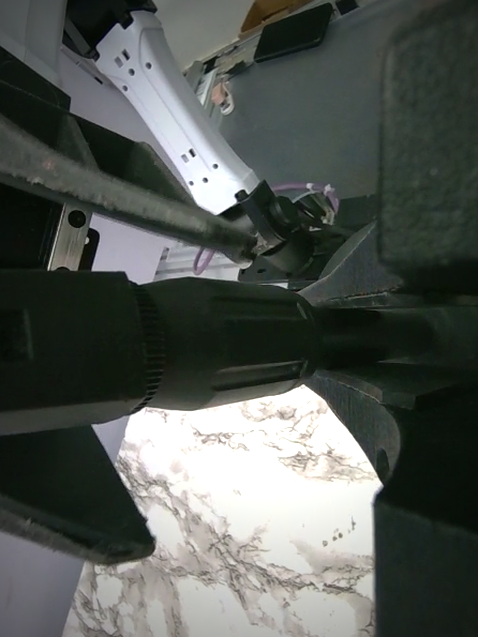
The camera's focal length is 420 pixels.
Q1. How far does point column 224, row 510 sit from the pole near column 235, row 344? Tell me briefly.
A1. Straight line: 47.6 cm.

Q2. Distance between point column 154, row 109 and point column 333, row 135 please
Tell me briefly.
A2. Roughly 30.5 cm.

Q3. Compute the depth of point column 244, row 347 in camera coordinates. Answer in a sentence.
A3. It's 8.3 cm away.

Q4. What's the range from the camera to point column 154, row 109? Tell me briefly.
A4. About 41.3 cm from the camera.

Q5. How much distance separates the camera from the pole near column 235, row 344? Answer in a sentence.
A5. That's 8.2 cm.

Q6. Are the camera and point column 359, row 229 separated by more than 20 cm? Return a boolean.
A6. true

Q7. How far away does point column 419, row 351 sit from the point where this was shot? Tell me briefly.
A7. Approximately 11.5 cm.

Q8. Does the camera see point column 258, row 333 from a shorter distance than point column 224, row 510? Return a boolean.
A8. true

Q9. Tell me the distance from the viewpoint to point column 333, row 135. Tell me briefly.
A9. Depth: 61.0 cm.

